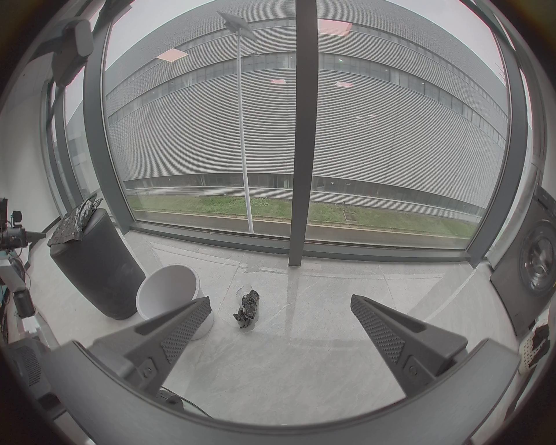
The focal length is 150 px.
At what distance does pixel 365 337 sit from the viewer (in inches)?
17.69

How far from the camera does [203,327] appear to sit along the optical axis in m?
0.444

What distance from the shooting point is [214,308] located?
572mm
